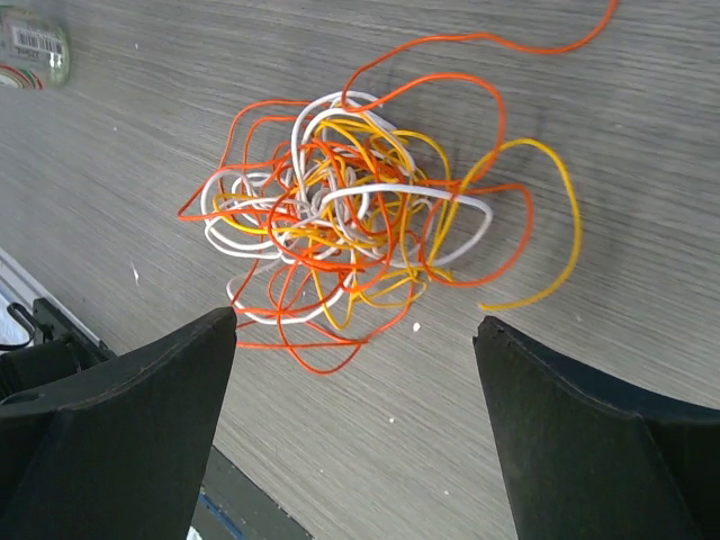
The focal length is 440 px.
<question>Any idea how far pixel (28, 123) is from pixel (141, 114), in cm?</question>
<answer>21.1 centimeters</answer>
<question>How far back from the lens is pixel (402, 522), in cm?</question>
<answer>26.8 centimeters</answer>
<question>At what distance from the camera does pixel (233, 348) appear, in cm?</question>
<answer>15.0 centimeters</answer>
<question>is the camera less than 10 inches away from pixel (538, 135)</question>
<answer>Yes</answer>
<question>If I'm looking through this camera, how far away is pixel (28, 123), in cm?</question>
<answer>46.0 centimeters</answer>
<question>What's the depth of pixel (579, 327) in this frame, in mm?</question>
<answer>195 millimeters</answer>
